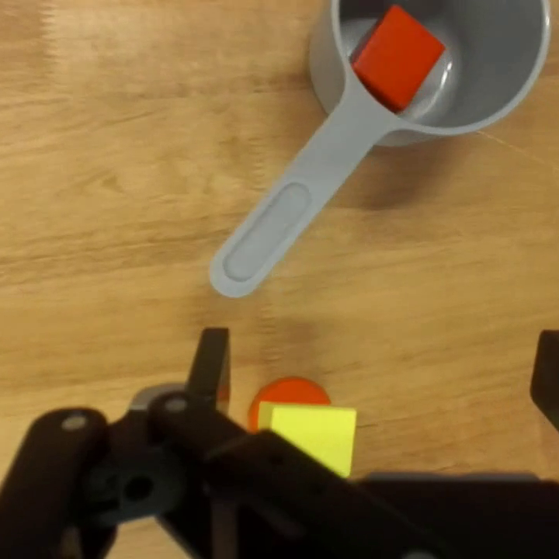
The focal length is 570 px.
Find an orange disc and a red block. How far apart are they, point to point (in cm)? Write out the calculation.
Orange disc: pixel (294, 388), depth ≈ 25.1 cm
Red block: pixel (398, 57), depth ≈ 22.5 cm
Offset across the image ≈ 14.1 cm
Depth offset = 25.1 - 22.5 = 2.6 cm
Straight-line distance = √(offset across the image² + depth offset²) = √(14.1² + 2.6²) = 14.3 cm
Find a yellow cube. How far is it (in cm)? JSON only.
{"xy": [314, 435], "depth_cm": 22.2}
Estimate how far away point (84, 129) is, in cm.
23.9
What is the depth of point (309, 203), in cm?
20.0
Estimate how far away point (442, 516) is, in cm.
8.7
